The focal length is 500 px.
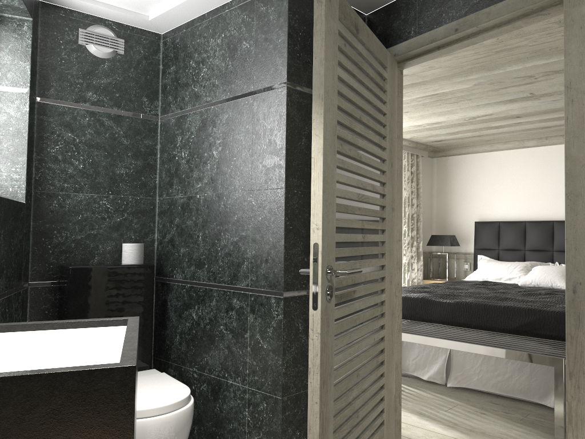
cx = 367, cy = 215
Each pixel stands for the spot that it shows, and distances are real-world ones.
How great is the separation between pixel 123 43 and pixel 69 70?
1.29 ft

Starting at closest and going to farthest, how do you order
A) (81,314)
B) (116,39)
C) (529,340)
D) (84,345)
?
1. (84,345)
2. (81,314)
3. (116,39)
4. (529,340)

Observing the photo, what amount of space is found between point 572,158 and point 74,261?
2961mm

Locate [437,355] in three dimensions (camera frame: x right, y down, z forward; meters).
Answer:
(0.66, 1.32, 4.72)

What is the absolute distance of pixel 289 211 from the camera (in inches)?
105

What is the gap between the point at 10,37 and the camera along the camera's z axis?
2849 mm

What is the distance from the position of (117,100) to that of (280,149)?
56.5 inches

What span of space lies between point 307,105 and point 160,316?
180 cm

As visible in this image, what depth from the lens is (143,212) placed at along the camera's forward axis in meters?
3.44

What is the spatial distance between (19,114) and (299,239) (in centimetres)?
177

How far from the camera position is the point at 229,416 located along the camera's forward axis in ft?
9.46

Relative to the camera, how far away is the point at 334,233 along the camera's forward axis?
2.12 m

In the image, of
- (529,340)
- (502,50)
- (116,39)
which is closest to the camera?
(116,39)

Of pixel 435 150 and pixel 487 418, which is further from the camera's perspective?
pixel 435 150

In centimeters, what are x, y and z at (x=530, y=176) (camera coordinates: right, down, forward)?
(236, -57, 724)

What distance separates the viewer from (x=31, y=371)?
115 centimetres

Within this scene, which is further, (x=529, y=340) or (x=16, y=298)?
(x=529, y=340)

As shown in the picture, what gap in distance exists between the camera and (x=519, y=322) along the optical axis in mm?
4255

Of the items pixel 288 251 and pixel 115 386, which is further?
pixel 288 251

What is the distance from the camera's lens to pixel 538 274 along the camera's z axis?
6.10m

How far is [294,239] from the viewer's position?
2.70 metres

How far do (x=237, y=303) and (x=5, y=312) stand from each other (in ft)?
3.71

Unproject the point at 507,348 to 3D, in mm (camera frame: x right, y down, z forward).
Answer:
(1044, 992, 3736)
